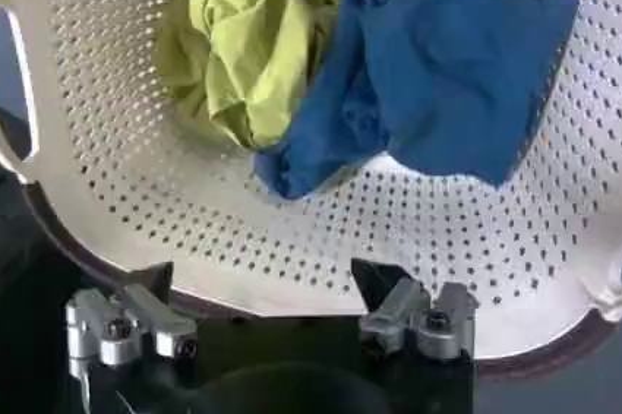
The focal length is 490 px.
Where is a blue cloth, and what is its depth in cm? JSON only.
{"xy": [428, 88], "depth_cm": 30.6}
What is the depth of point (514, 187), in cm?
34.5
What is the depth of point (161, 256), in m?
0.354
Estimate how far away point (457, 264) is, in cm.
33.4
